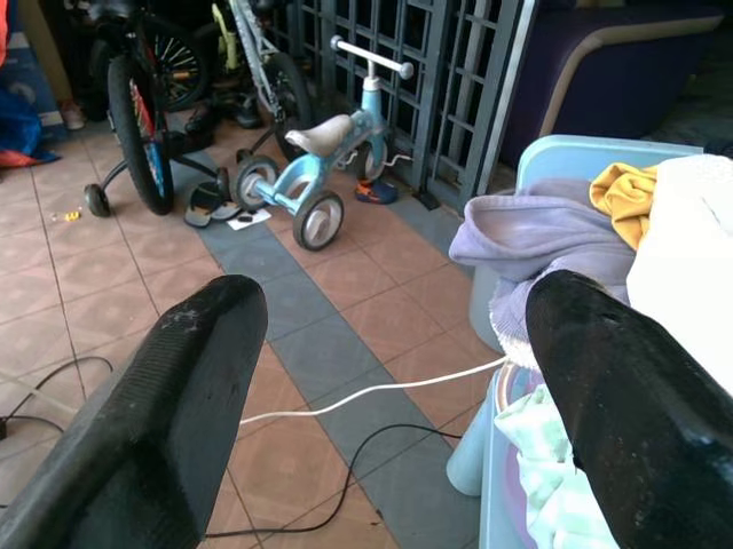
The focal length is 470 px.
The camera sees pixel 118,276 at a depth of 124.8 centimeters.
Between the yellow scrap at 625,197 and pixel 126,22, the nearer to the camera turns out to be the yellow scrap at 625,197.
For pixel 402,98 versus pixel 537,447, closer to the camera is pixel 537,447.
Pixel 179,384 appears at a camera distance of 6.3 centimeters.
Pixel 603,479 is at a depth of 7.5 centimeters.
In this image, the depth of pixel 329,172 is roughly 139.8 centimeters.
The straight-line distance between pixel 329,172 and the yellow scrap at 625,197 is 112.7 centimeters.
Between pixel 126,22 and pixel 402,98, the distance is 82.9 centimeters.
